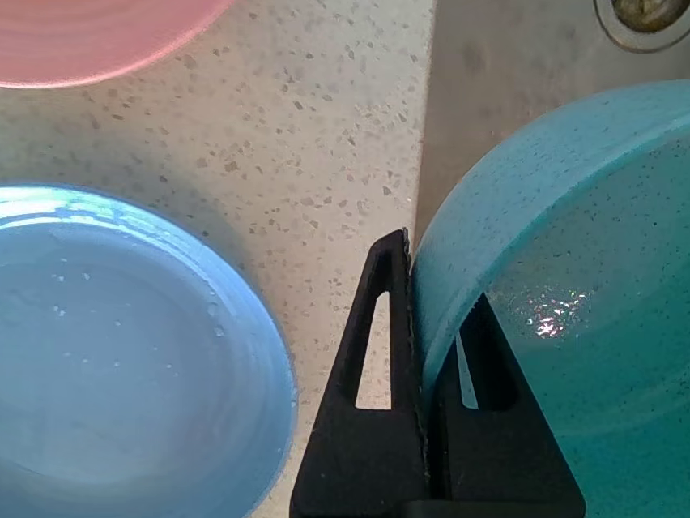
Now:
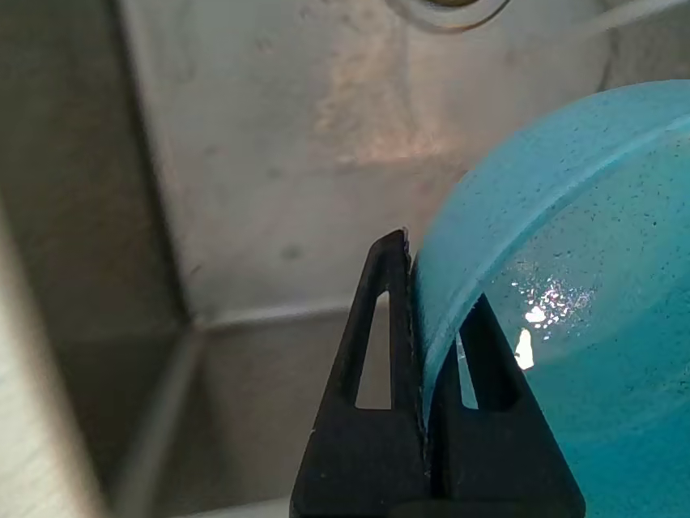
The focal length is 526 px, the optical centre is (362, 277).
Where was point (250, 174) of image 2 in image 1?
[446, 142]
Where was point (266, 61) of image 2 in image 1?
[485, 48]
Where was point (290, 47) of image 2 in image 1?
[507, 40]
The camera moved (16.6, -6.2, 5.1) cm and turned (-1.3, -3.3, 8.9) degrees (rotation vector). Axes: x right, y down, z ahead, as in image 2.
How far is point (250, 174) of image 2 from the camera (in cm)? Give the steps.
In image 1: (446, 142)
Lens distortion: small
With the camera's turn undone = (446, 142) rotated by (1.3, 3.3, -8.9) degrees = (455, 114)
Shift in x = 455 − 250 = 205 px
Pixels from centre = 455 − 362 = 93 px
Depth = (focal length × move right − pixels from centre × move ahead) / shift = (526 × 16.6 − 93 × 5.1) / 205 = (8731.6 − 474.3) / 205 = 8257.3 / 205 = 40.3 cm
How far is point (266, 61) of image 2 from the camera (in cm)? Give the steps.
In image 1: (485, 48)
Lens distortion: small
With the camera's turn undone = (485, 48) rotated by (1.3, 3.3, -8.9) degrees = (480, 11)
Shift in x = 480 − 266 = 214 px
Pixels from centre = 480 − 362 = 118 px
Depth = (focal length × move right − pixels from centre × move ahead) / shift = (526 × 16.6 − 118 × 5.1) / 214 = (8731.6 − 601.8) / 214 = 8129.8 / 214 = 38.0 cm
